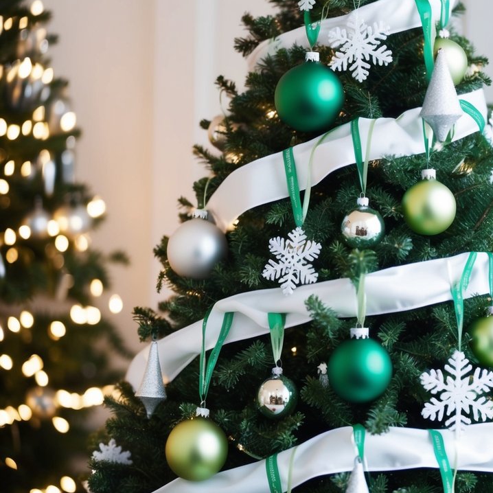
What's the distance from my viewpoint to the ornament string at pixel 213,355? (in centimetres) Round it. 157 centimetres.
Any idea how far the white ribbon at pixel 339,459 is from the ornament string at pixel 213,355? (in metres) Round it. 0.24 metres.
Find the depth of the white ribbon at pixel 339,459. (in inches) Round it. 58 inches.
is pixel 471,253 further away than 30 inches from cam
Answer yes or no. Yes.
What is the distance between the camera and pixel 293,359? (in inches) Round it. 64 inches.
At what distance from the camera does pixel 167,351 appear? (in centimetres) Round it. 165 centimetres.
